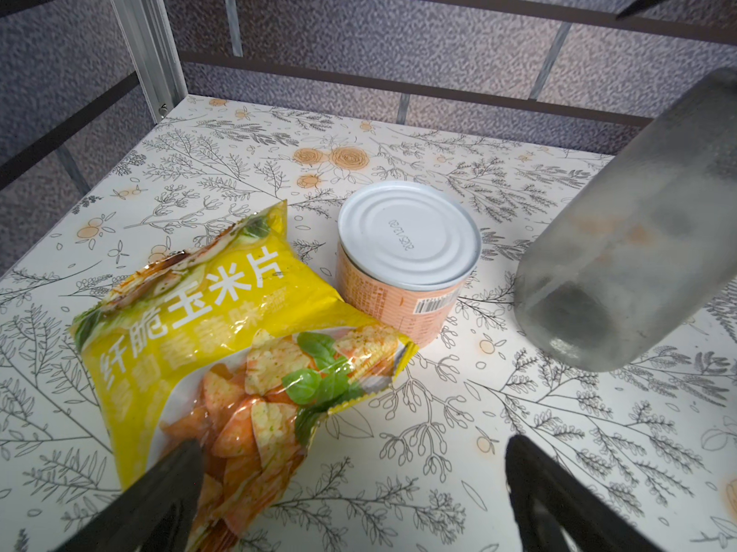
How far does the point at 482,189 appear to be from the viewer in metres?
0.30

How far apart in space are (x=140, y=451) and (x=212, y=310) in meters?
0.05

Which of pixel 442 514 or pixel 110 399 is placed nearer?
pixel 110 399

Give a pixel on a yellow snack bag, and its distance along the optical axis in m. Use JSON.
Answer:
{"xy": [214, 335], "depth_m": 0.128}

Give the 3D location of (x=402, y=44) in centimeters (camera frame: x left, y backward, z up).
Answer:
(-3.7, -34.8, 24.2)

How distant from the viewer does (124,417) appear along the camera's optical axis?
115 millimetres

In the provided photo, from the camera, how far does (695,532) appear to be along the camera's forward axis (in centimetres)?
15.2

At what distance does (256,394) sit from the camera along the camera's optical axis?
11.8cm

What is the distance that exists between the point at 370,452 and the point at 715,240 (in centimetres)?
16.6

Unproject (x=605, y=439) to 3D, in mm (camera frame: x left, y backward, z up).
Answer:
(-125, -172, -81)

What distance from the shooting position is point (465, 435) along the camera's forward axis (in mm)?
162

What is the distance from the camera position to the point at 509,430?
0.17 metres

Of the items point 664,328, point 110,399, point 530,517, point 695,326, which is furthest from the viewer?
point 695,326

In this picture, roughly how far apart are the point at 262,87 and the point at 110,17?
156 mm

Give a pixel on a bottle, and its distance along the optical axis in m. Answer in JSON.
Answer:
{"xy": [650, 229], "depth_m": 0.138}

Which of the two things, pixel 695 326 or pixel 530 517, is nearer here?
pixel 530 517

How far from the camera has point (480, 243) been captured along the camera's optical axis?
16.5 cm

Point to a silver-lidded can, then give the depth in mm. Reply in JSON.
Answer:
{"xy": [408, 244], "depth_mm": 155}

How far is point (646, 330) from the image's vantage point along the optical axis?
165 mm

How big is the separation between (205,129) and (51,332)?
0.22 meters
